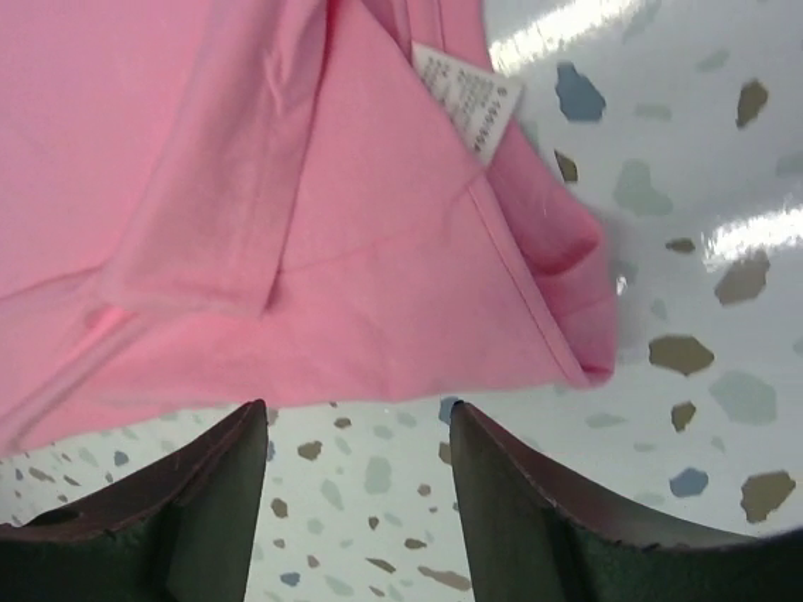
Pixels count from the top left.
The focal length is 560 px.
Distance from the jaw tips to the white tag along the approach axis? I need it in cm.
11.1 cm
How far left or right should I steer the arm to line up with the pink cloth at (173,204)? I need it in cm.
left by 7.8 cm
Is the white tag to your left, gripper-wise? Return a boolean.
false
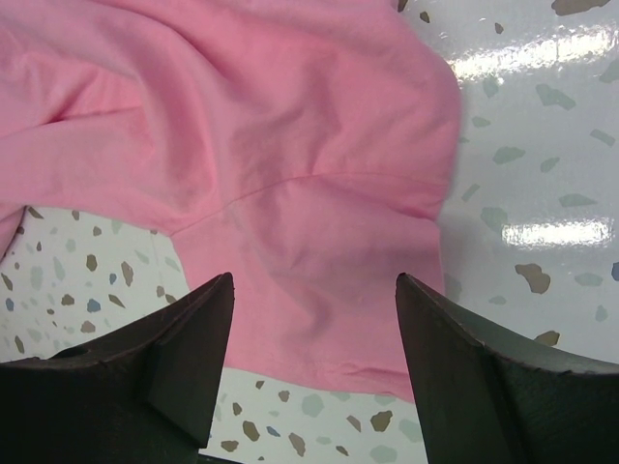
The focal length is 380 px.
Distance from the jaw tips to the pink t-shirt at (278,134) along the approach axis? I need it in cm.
10.1 cm
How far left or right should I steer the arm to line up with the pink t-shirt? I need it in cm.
left by 2.1 cm
